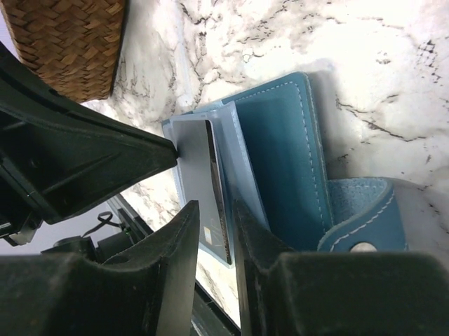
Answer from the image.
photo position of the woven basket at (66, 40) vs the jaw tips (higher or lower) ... Higher
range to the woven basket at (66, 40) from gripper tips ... 18.8 cm
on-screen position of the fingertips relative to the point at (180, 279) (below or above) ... Above
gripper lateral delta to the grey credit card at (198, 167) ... Left by 1.0 cm
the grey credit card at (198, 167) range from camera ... 16.4 cm
